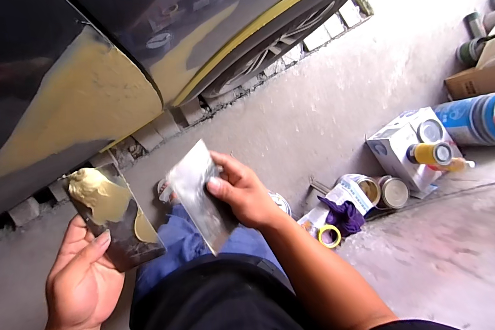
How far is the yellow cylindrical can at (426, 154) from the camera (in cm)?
118.1
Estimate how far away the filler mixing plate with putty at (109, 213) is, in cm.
28.1
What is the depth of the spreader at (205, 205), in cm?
32.4
